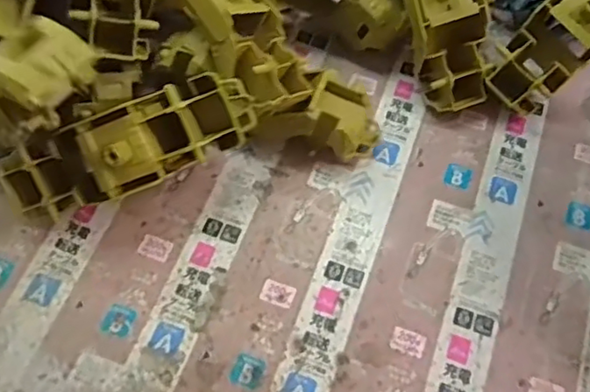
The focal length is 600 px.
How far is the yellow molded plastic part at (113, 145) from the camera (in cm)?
41.0
